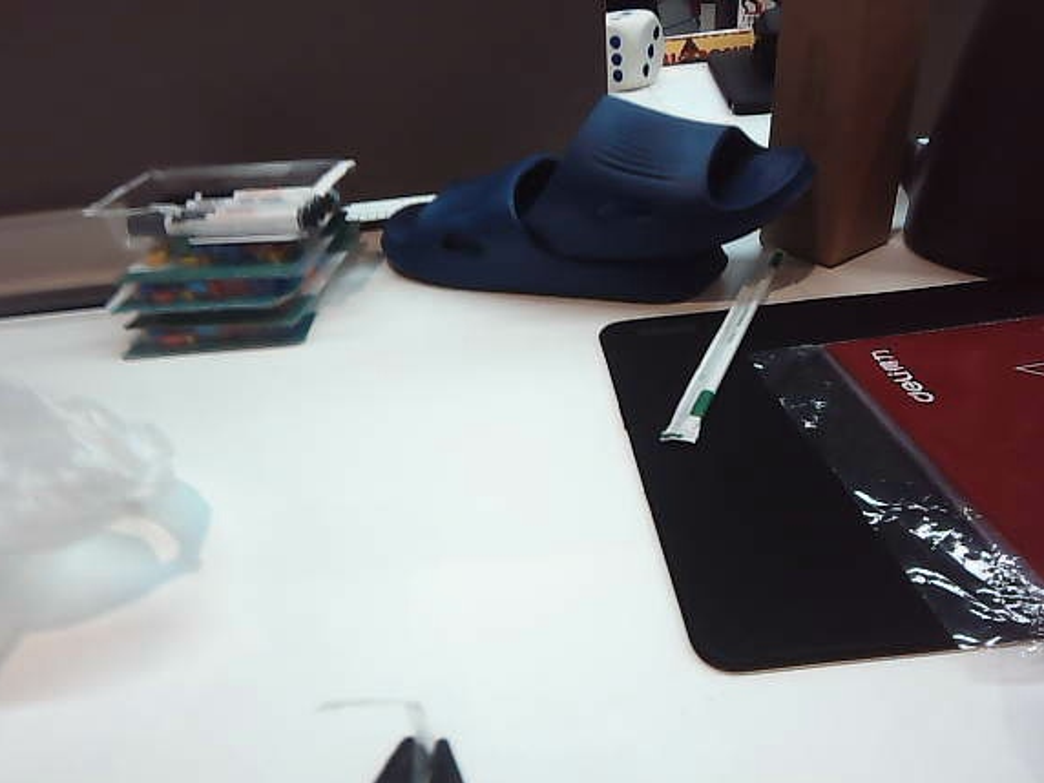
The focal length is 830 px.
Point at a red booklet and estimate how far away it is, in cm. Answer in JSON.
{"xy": [984, 411], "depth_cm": 41.2}
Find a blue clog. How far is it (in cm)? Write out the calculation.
Pixel: (610, 208)
Endpoints: (590, 297), (604, 95)
Size in pixels = √((604 - 590)² + (297 - 95)²) = 202 px
Physical size ≈ 13.2 cm
Depth = focal length · physical size / size in pixels = 830 · 13.2 / 202 = 54.2 cm
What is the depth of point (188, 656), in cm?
34.3
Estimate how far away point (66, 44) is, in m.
0.662
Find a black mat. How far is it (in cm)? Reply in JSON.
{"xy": [765, 530], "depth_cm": 36.4}
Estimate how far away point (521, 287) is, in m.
0.595
